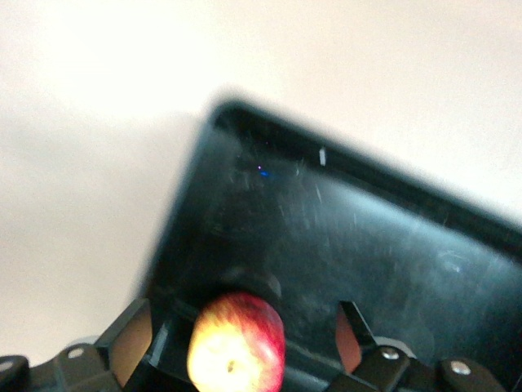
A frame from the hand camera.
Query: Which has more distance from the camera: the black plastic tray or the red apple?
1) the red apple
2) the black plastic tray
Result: 2
